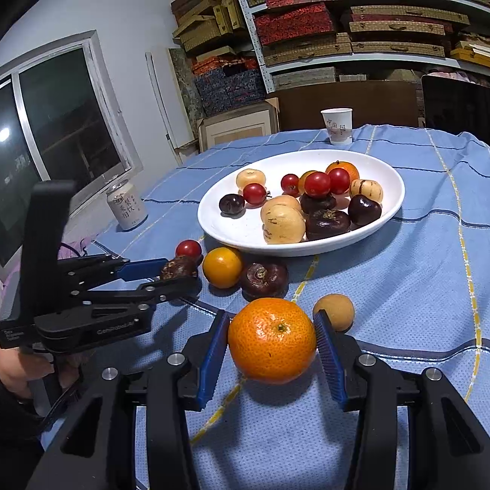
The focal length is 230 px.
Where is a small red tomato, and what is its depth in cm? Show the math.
Position in the image: (316, 182)
Edges: (304, 184), (330, 184)
Size in the image = 330 - 304 = 26 px
Real size ≈ 2.7 cm
Depth = focal length * real size / size in the image = 230 * 2.7 / 26 = 23.9 cm
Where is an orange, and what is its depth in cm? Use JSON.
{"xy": [272, 334], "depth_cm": 10.4}
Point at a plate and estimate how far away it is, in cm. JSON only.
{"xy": [243, 232], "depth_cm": 26.7}
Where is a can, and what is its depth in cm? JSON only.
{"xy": [127, 206], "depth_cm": 37.3}
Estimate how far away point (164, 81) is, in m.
1.151
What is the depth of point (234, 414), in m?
0.125
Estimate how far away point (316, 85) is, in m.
1.056
